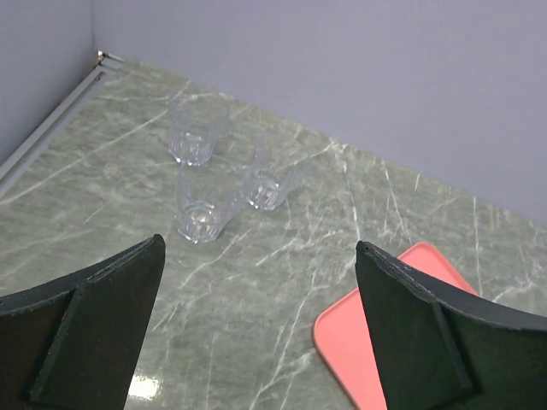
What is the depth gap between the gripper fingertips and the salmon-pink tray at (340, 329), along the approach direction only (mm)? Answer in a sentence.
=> Looking down the gripper's axis, the fingertips are behind the salmon-pink tray at (340, 329) by 73 mm.
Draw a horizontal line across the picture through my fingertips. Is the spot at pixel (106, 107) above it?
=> Yes.
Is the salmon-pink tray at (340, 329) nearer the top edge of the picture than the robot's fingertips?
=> No.
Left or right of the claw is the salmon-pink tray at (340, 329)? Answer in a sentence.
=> In the photo, the salmon-pink tray at (340, 329) is found to the right of the gripper.
